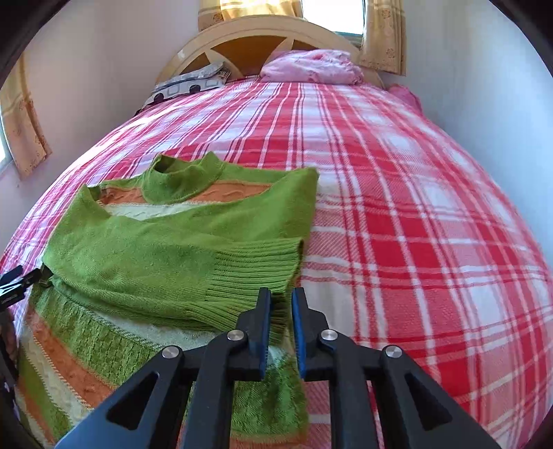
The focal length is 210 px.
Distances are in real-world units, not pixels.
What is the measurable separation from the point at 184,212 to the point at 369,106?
0.637m

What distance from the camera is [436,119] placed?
1.284 metres

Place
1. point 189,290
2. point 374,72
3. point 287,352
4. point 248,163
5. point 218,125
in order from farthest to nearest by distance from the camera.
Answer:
point 374,72 > point 218,125 > point 248,163 > point 189,290 > point 287,352

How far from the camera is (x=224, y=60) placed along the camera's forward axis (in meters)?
1.126

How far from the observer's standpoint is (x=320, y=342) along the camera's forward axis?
73 millimetres

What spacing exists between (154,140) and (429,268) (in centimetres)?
62.1

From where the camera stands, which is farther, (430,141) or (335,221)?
(430,141)

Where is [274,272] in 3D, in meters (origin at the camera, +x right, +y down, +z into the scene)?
(-0.002, 0.025, 0.146)

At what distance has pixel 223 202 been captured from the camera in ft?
0.748

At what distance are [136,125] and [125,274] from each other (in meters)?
0.930

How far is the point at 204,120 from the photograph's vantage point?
1.663 ft

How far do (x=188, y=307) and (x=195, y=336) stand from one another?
0.073ft

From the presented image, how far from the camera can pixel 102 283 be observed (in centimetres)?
14.9

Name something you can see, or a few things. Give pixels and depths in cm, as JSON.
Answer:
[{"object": "plaid bed", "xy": [397, 214], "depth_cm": 20.8}, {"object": "sweater", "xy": [166, 241], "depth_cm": 17.8}]

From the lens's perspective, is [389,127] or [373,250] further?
[389,127]

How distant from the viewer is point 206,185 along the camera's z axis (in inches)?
10.16

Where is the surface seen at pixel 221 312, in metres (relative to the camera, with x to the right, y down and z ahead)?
(-0.038, 0.049, 0.131)

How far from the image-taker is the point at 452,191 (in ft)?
0.764
